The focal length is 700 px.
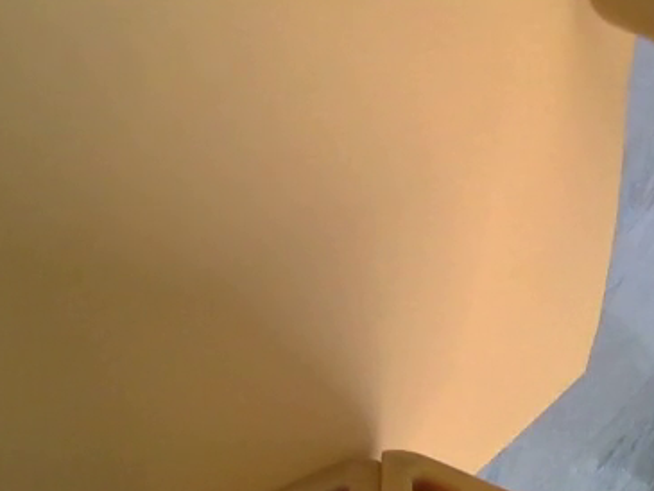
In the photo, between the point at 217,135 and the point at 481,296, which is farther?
the point at 481,296

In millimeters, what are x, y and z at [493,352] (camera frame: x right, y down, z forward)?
(26, 17, 109)

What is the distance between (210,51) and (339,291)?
3.1cm

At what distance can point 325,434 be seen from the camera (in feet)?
0.28

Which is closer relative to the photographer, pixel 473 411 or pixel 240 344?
pixel 240 344

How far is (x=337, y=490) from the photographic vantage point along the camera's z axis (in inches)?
3.19

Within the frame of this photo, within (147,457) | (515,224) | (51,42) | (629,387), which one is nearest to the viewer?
(51,42)

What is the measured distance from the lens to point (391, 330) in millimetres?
85

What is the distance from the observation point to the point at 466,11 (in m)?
0.07

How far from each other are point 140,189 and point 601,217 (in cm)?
9.0

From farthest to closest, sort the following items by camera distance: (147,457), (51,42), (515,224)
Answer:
(515,224)
(147,457)
(51,42)

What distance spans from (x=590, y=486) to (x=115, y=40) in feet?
0.63

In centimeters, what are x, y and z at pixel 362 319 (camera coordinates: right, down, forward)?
(0.4, 0.8, 8.0)

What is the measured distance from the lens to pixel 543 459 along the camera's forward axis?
152mm

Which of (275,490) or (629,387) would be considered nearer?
(275,490)

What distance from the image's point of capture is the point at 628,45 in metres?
0.10

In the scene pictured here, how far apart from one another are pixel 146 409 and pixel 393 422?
0.137 feet

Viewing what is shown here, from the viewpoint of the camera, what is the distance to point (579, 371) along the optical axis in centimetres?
14.5

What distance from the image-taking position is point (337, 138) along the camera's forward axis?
6.5 cm

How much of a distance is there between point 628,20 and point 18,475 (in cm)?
7.8

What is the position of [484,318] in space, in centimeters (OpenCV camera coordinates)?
(2.3, 1.1, 10.2)

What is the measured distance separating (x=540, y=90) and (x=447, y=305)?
30 millimetres

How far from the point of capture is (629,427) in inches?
7.95
